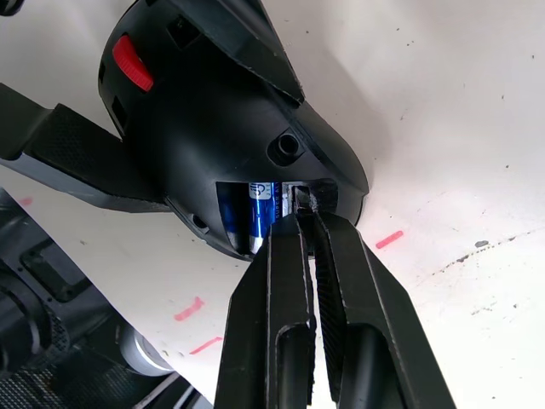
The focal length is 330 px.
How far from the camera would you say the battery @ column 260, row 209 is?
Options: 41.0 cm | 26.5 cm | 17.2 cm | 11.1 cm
11.1 cm

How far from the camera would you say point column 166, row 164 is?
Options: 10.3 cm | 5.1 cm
10.3 cm

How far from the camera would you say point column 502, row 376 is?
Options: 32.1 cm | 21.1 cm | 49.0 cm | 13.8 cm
13.8 cm

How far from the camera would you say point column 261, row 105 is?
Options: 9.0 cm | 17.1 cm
9.0 cm

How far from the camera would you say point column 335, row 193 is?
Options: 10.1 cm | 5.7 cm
10.1 cm

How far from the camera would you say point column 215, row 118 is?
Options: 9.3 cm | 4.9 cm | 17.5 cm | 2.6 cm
9.3 cm

